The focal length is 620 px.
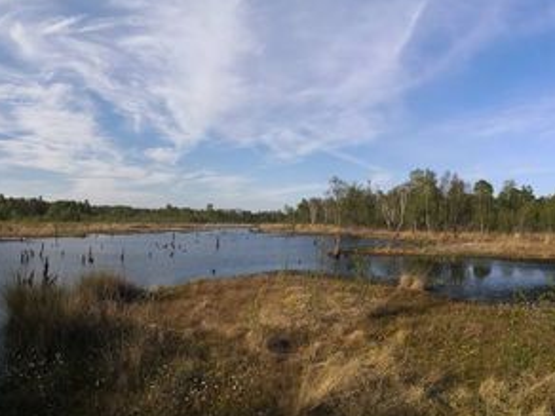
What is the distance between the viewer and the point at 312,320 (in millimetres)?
18147

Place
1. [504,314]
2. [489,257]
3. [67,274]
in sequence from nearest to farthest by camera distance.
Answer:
[504,314]
[67,274]
[489,257]

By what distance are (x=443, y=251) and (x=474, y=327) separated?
4325 cm

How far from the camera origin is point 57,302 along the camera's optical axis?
17.3 m

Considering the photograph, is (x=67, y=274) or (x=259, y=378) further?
(x=67, y=274)

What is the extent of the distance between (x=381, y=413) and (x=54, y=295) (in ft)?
38.2

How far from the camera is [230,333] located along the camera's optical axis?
17.1 meters

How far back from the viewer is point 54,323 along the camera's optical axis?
1629cm

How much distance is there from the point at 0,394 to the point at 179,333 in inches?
204

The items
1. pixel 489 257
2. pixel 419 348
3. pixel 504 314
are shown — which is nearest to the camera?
pixel 419 348

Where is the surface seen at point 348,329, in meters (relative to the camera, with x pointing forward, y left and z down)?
(17.06, -1.98, 3.34)

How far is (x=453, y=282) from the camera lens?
35396 mm

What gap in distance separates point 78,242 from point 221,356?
69136 mm

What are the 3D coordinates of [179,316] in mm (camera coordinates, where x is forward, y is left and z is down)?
(20814, 3119, 3518)

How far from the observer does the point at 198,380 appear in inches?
468

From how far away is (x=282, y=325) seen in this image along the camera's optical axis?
1767cm

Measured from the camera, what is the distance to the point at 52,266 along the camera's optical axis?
4527cm

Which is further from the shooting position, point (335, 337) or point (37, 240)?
point (37, 240)

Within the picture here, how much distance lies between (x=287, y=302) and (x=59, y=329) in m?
7.36

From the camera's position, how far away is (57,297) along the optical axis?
1789 cm

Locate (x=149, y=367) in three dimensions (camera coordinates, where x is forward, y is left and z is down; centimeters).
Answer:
(1284, 251, 318)

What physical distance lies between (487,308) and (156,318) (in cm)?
1059

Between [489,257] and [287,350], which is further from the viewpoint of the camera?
[489,257]
